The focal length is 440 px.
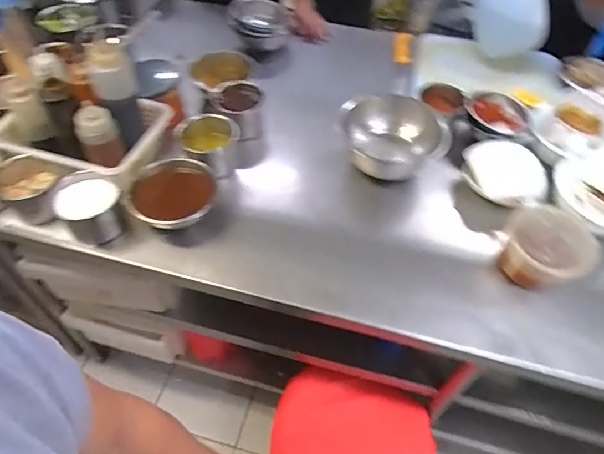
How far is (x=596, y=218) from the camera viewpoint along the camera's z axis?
0.88m

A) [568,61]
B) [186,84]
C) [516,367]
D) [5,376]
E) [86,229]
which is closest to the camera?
[5,376]

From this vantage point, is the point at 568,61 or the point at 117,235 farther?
the point at 568,61

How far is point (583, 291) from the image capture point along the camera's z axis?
32.77 inches

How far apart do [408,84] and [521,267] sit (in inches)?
25.01

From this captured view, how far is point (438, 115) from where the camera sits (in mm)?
952

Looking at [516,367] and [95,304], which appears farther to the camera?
[95,304]

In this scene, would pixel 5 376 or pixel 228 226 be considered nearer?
pixel 5 376

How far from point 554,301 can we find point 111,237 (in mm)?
880

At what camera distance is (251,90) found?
1.08 meters

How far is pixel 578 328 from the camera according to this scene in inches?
32.32

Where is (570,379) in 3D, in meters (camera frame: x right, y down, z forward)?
(0.442, 0.250, 0.727)

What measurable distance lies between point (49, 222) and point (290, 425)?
26.87 inches

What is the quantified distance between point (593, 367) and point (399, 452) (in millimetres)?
450

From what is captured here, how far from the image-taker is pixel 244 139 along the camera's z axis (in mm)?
1088

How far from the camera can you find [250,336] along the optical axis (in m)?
1.08

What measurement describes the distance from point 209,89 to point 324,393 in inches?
31.03

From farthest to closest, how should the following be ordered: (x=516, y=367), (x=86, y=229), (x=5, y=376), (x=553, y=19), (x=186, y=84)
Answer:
1. (x=553, y=19)
2. (x=186, y=84)
3. (x=86, y=229)
4. (x=516, y=367)
5. (x=5, y=376)

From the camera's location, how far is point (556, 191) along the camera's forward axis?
927mm

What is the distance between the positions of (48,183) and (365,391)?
844 millimetres

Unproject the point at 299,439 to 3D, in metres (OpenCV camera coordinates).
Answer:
(-0.006, 0.488, 1.018)

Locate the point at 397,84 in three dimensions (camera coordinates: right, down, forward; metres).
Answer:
(0.273, -0.406, 1.261)

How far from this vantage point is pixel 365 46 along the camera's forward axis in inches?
55.45
